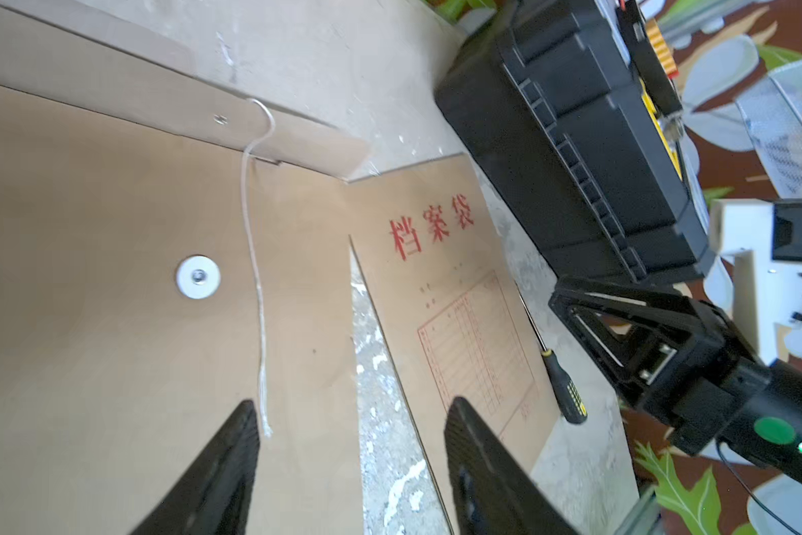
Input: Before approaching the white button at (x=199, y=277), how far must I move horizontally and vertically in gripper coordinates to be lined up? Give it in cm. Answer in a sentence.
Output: The sideways and vertical offset from the gripper's axis to the white button at (x=199, y=277) is 9.8cm to the left and 3.4cm down.
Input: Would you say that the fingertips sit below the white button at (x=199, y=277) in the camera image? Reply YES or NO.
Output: YES.
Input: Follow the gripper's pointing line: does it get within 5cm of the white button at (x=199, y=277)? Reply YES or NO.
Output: NO
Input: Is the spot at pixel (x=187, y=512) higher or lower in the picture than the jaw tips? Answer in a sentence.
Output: In the picture, the spot at pixel (x=187, y=512) appears lower than the jaw tips.
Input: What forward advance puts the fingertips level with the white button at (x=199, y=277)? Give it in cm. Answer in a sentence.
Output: Along the gripper's pointing direction, the white button at (x=199, y=277) lies ahead of the fingertips by 11.2cm.
